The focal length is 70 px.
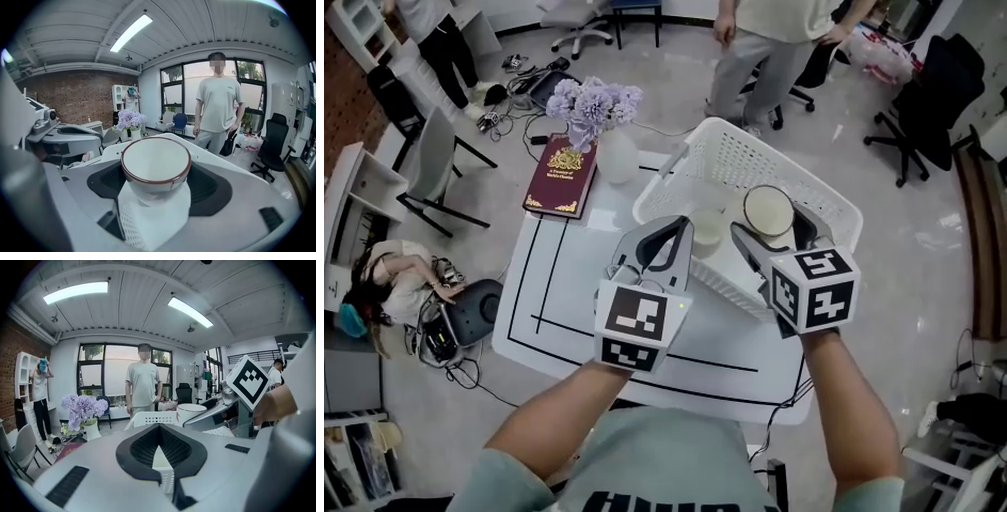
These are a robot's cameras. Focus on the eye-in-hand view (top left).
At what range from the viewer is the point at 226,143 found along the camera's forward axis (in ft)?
2.86

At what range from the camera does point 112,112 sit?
2.56 meters

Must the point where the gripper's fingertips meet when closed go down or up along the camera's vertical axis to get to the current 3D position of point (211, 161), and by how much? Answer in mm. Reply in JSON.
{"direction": "down", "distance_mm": 42}

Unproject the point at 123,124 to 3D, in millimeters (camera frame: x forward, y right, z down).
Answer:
(346, -169, -1)

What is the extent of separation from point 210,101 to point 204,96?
94 millimetres

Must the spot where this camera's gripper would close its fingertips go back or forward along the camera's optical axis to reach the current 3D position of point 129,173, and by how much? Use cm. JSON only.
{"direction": "back", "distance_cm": 4.9}

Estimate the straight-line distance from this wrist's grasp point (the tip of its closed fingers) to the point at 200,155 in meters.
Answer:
0.16

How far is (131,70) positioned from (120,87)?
0.81m

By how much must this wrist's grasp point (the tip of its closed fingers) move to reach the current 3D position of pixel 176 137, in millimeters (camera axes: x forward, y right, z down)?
(174, 76, -6)

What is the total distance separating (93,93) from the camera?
1903mm

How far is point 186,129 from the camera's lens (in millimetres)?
2321

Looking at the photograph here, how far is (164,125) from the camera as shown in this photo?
2.35 metres

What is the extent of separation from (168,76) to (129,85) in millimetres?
1650

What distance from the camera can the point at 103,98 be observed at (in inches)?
85.94

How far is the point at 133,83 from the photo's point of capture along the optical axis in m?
2.99

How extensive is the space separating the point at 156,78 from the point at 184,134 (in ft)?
7.54

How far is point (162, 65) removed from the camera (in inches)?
90.52

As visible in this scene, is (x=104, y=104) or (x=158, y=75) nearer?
(x=104, y=104)

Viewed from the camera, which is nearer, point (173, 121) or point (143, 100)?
point (173, 121)

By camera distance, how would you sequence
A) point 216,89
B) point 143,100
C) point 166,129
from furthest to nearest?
point 143,100 > point 166,129 > point 216,89

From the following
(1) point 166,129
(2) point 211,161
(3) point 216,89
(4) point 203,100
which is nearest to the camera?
(2) point 211,161

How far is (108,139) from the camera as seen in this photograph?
120.0cm

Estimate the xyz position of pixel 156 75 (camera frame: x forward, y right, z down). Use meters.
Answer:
(2.541, -0.073, -1.889)

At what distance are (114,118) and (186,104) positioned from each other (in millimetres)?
2600

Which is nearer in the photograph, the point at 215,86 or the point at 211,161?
the point at 211,161

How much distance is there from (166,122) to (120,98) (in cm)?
185.1

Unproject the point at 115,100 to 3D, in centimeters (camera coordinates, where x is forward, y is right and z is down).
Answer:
(230.6, -148.0, -86.0)
